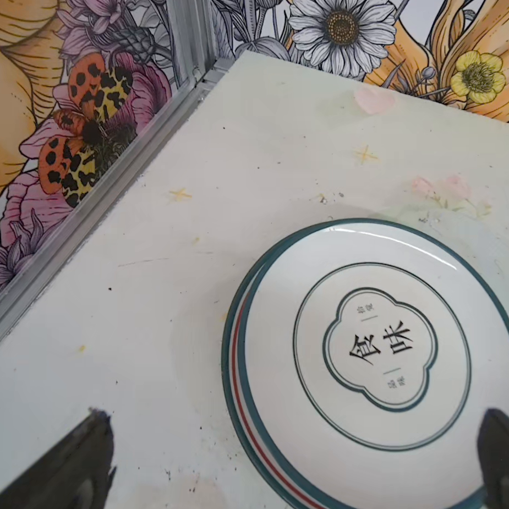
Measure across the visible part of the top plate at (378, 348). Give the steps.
True size ≈ 17.7 cm
Edge pixels: (312, 495), (444, 246)
Size in the image = √((444 - 312)² + (495 - 246)²) = 282 px
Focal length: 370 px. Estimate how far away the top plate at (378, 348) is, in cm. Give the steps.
Distance = focal length · true size / size in the image = 370 · 17.7 / 282 = 23.2 cm
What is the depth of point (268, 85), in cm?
46.6
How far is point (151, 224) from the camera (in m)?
0.337
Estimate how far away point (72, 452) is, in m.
0.077
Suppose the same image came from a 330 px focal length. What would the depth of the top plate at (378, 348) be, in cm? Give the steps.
Distance = focal length · true size / size in the image = 330 · 17.7 / 282 = 20.7 cm
